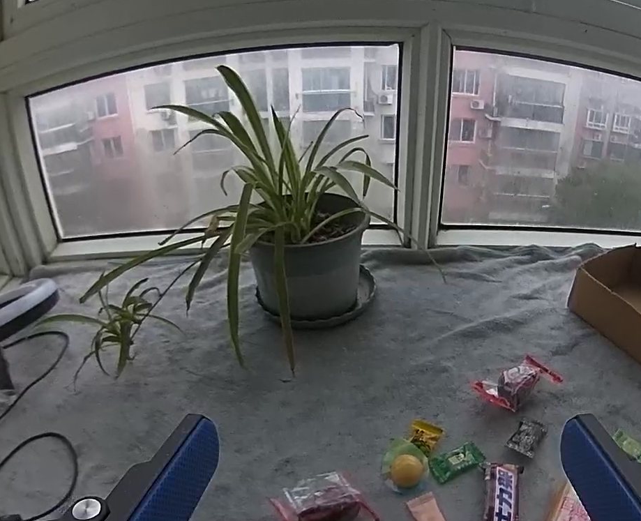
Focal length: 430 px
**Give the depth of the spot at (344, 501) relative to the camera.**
0.271 meters, roughly.

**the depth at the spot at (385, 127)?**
That's 0.586 meters.

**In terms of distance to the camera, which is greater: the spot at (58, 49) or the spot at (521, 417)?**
Probably the spot at (58, 49).

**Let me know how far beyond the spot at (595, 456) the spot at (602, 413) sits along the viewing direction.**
The gap is 0.256 meters.

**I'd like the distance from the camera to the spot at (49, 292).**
That's 0.481 meters.

